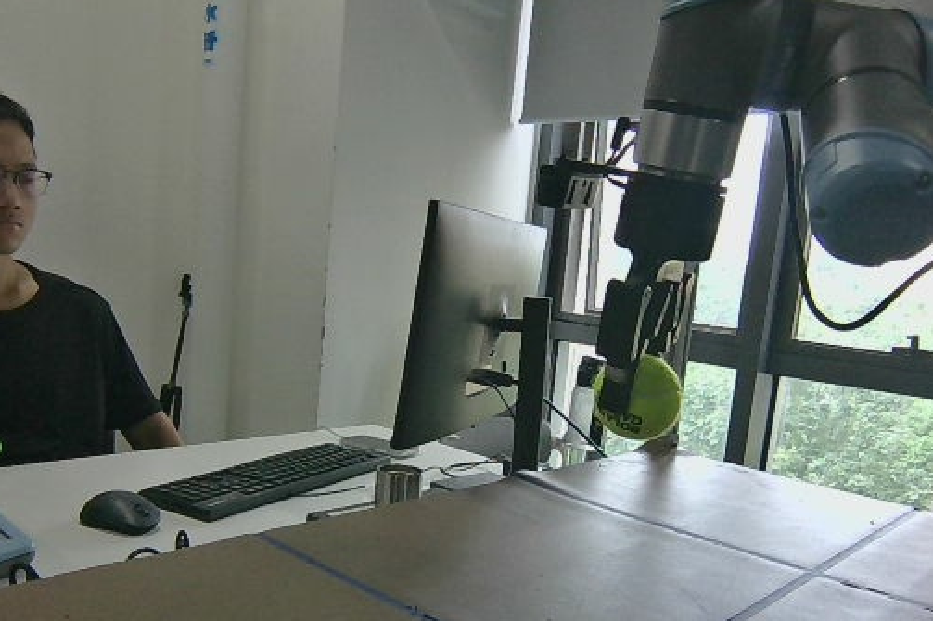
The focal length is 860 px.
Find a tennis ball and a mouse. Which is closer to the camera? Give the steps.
Tennis ball: pixel (657, 397), depth ~ 58.1 cm
Mouse: pixel (112, 510), depth ~ 110.4 cm
Depths: 58.1 < 110.4
Closer: tennis ball
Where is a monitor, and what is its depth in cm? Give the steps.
Pixel: (479, 258)
Opposite edges: (466, 429), (499, 218)
Span in pixels = sqrt((499 - 466)**2 + (429 - 218)**2) = 214 px
Real span ~ 31.1 cm
Distance = focal length * real span / span in pixels = 860 * 31.1 / 214 = 125.0 cm
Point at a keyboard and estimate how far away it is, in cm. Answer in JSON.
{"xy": [223, 492], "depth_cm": 124.6}
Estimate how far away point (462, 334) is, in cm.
119.3
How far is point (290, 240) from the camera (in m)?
2.513
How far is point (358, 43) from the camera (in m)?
2.377
